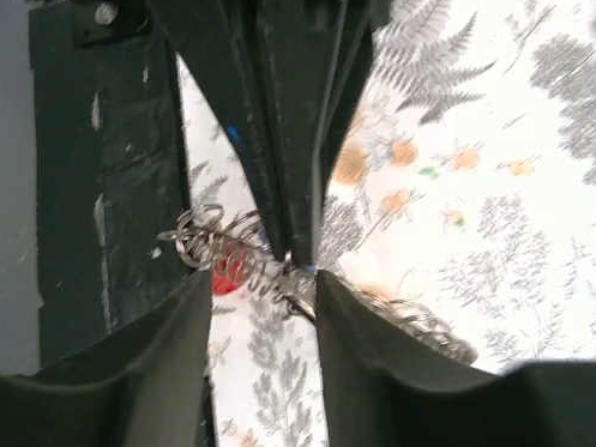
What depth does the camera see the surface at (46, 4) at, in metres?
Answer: 0.403 m or so.
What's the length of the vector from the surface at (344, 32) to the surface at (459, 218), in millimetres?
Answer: Straight line: 211 mm.
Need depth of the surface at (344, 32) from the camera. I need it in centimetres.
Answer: Somewhere near 13.7 cm.
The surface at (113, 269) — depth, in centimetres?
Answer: The surface at (113, 269) sits about 33.7 cm away.
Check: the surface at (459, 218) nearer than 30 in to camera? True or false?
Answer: True
